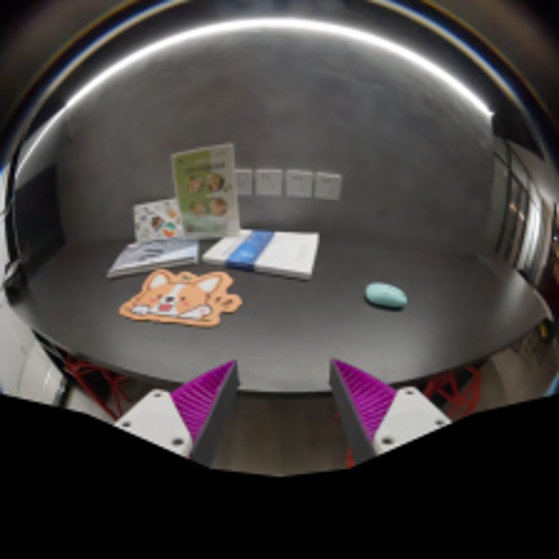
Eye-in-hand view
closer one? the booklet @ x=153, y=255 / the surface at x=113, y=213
booklet @ x=153, y=255
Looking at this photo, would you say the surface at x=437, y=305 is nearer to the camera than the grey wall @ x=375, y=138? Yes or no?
yes
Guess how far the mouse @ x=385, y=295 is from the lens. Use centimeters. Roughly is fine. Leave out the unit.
45
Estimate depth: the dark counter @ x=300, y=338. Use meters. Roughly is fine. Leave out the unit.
0.38
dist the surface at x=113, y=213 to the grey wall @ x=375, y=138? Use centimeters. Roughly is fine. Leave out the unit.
109
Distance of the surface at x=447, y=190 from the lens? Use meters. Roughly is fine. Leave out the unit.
0.67
